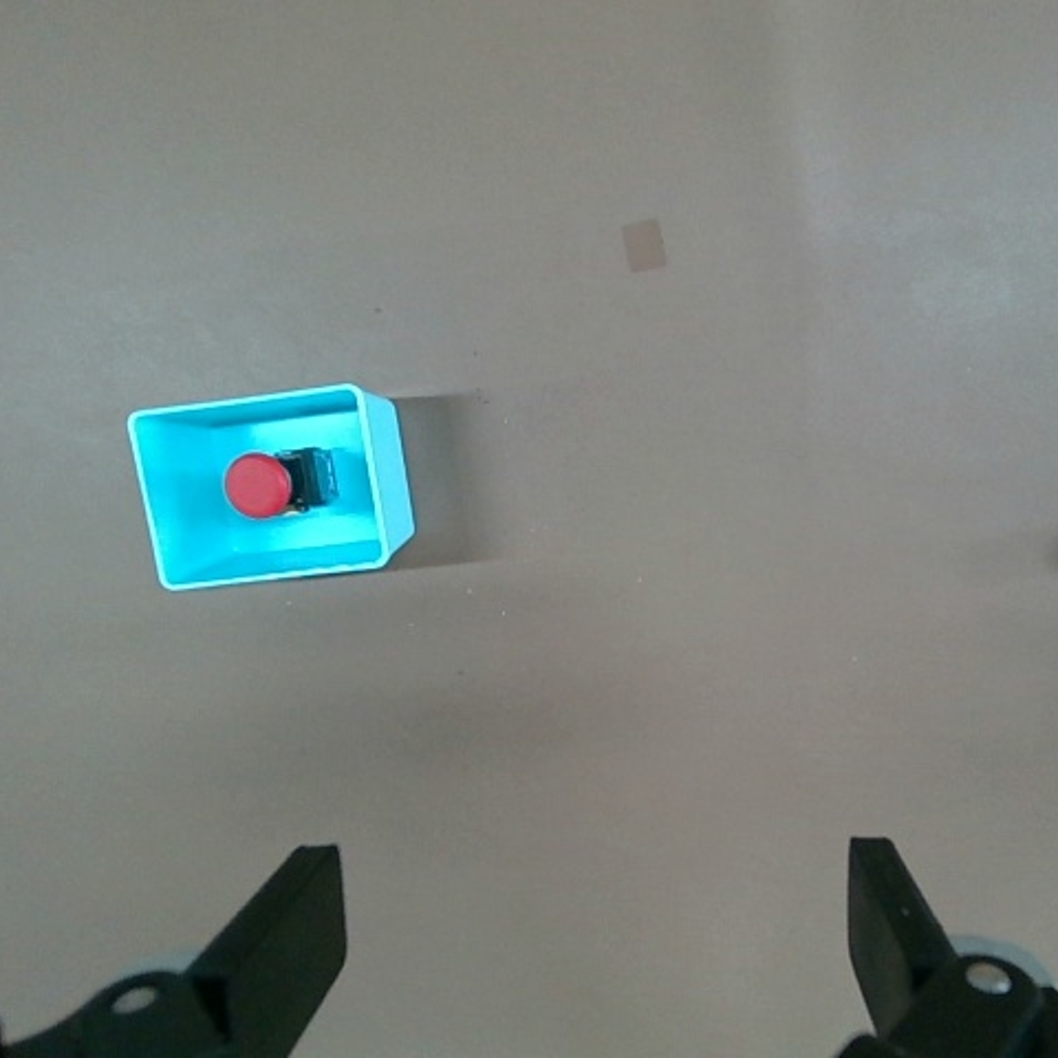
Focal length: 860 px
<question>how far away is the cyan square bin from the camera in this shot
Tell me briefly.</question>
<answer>Around 57.6 cm.</answer>
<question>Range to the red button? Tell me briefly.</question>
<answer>Depth: 49.6 cm.</answer>
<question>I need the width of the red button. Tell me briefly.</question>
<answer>Best guess: 3.9 cm.</answer>
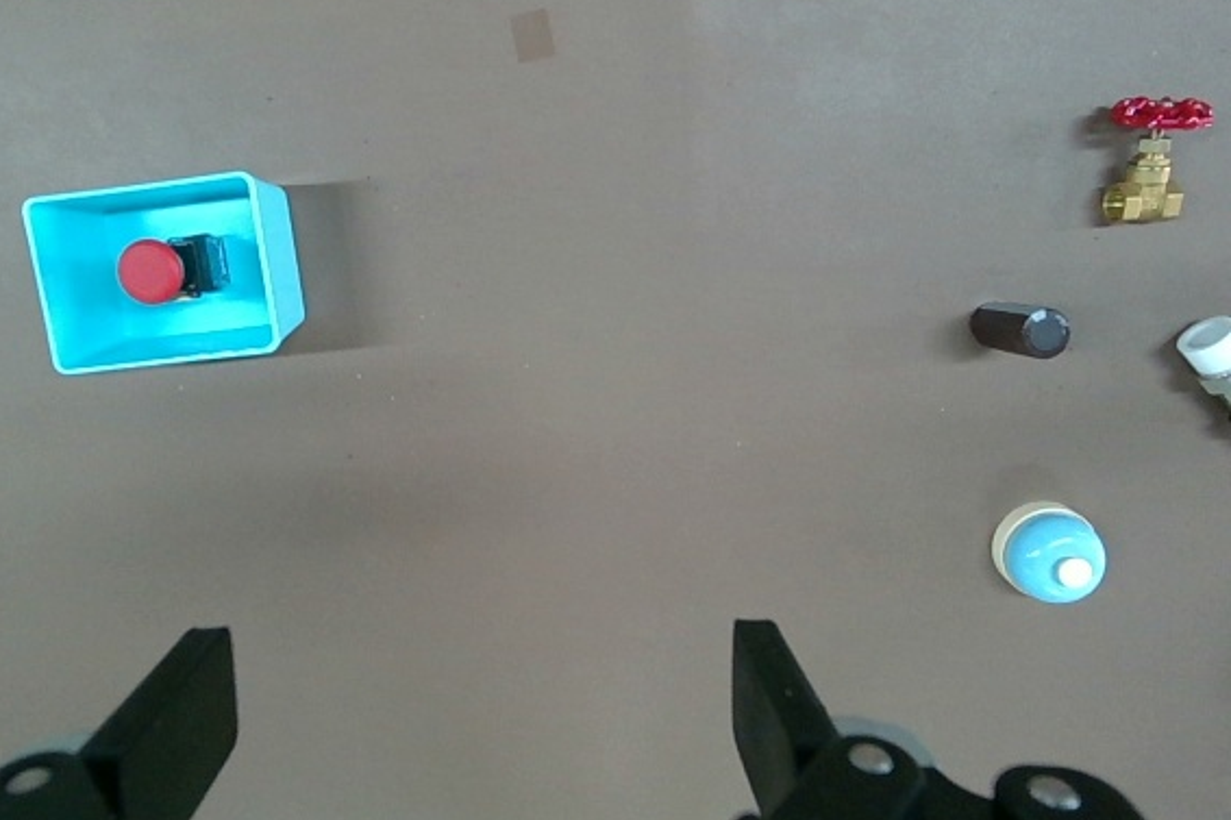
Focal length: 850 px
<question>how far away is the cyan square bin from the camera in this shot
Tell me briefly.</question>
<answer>Around 54.8 cm.</answer>
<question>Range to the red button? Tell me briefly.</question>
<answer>Depth: 49.6 cm.</answer>
